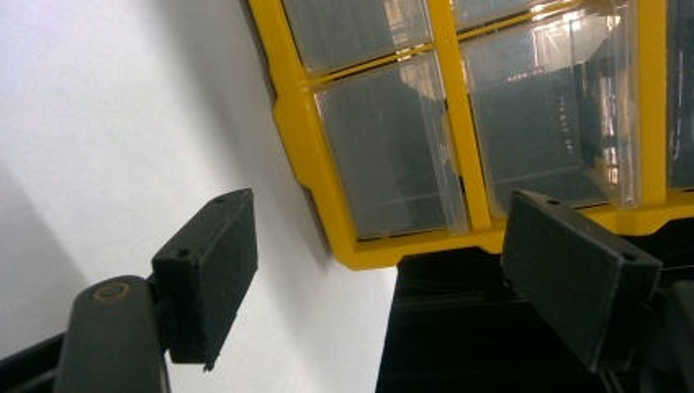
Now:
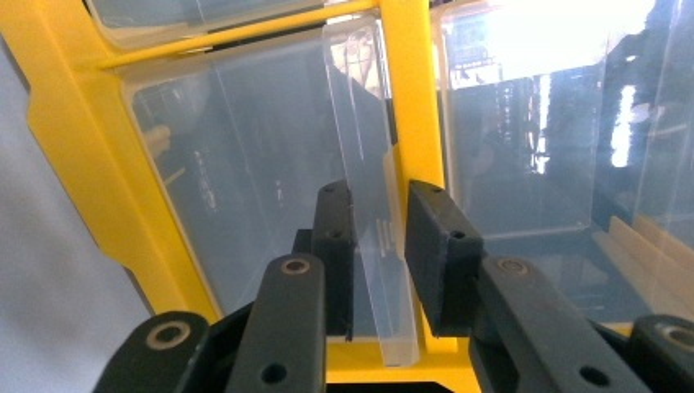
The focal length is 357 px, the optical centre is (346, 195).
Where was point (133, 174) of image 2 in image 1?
[319, 138]
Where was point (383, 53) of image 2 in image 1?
[439, 73]
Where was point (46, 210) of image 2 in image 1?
[280, 157]
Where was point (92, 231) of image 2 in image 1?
[294, 170]
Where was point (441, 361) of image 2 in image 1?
[481, 231]
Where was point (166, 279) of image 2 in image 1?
[330, 194]
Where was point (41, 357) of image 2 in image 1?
[285, 223]
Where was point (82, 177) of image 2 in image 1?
[296, 141]
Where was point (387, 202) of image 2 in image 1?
[444, 142]
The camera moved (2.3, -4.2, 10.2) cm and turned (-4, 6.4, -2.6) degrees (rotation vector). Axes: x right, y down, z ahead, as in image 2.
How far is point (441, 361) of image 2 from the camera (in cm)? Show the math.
Match in image 1: (481, 231)
Lens distortion: small
Without the rotation = (481, 231) rotated by (4, -6.4, 2.6) degrees = (435, 210)
Shift in y = 210 - 361 = -151 px
Pixels from centre = 210 - 195 = 15 px
Depth = (focal length * move down - pixels from centre * move ahead) / shift = (357 * (-4.2) - 15 * 10.2) / (-151) = (-1499.4 - 153) / (-151) = -1652.4 / (-151) = 10.9 cm
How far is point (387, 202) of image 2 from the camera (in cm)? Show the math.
Match in image 1: (444, 142)
Lens distortion: small
Without the rotation = (444, 142) rotated by (4, -6.4, 2.6) degrees = (406, 121)
Shift in y = 121 - 202 = -81 px
Pixels from centre = 121 - 195 = -74 px
Depth = (focal length * move down - pixels from centre * move ahead) / shift = (357 * (-4.2) - (-74) * 10.2) / (-81) = (-1499.4 - (-754.8)) / (-81) = -744.6 / (-81) = 9.2 cm
